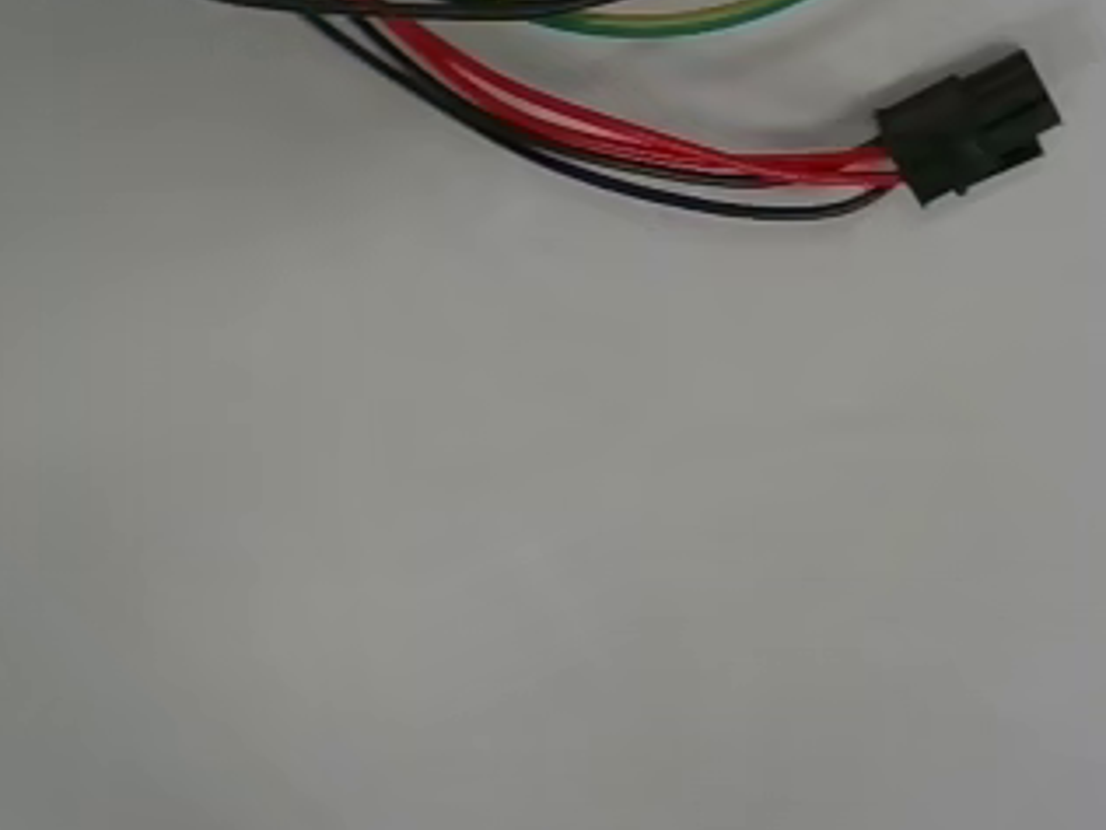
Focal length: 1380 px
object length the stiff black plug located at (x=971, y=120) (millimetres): 26
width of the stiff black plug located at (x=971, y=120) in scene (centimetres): 2
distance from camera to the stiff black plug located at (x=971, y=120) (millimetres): 222
